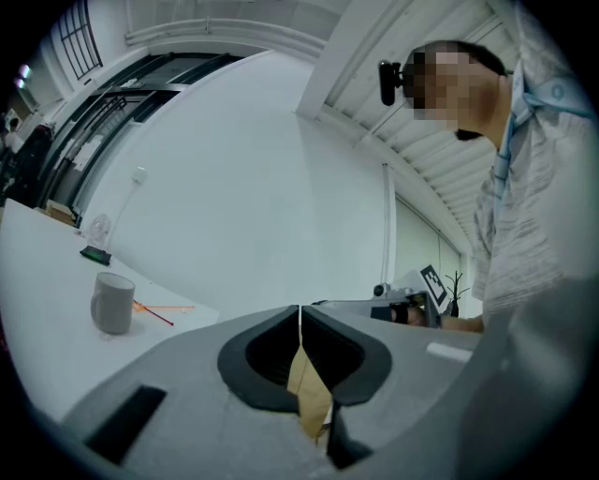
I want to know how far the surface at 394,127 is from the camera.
About 114.2 centimetres

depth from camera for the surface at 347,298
About 90.2 centimetres

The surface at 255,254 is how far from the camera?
About 75.1 centimetres

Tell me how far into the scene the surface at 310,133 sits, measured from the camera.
About 109.9 centimetres

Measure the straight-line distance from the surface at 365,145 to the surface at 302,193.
About 103.7 centimetres

